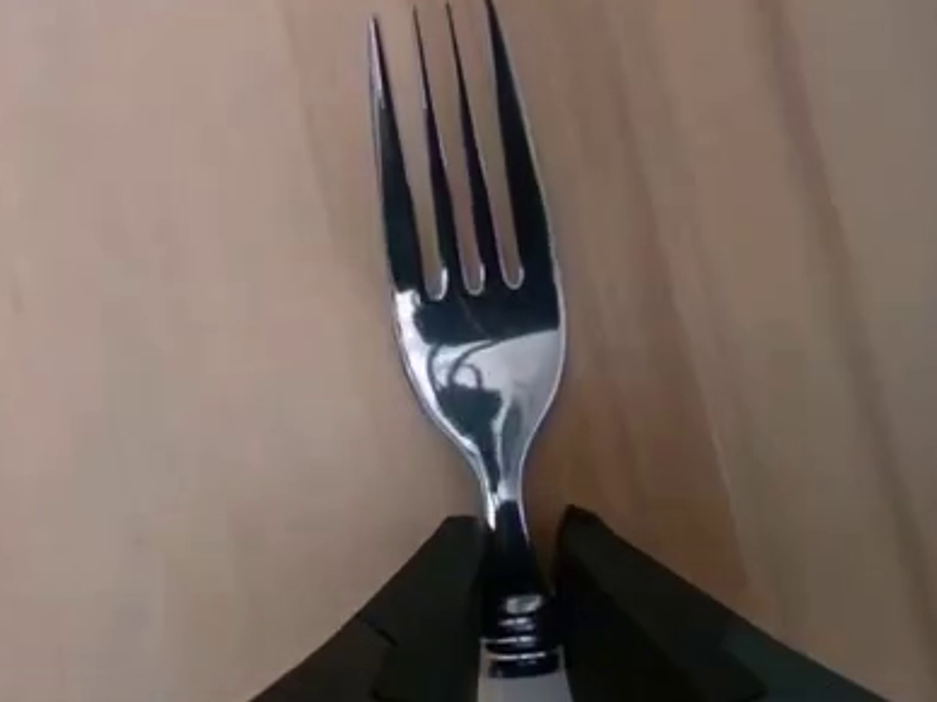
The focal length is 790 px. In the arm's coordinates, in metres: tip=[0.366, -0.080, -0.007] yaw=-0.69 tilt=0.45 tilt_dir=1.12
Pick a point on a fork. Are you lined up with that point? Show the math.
Fork: pixel (472, 336)
Spot straight below the gripper: (528, 545)
Offset right in the picture ≈ -0.007 m
Offset up in the picture ≈ 0.028 m
Picture right, in the arm's axes = (cos(yaw), sin(yaw)) = (cos(-0.69), sin(-0.69)) = (0.771, -0.637)
Picture up, in the arm's axes = (-sin(yaw), cos(yaw)) = (0.637, 0.771)
Move = offset right × picture right + offset up × picture up = -0.007 × (0.771, -0.637) + 0.028 × (0.637, 0.771) = (0.012, 0.026) m
Target = tip + move = (0.366, -0.080) + (0.012, 0.026) = (0.378, -0.054) m
Distance to move = √(0.012² + 0.026²) = 0.029 m
Lined up (within 0.02 m)? 0.029 ≥ 0.02, so no
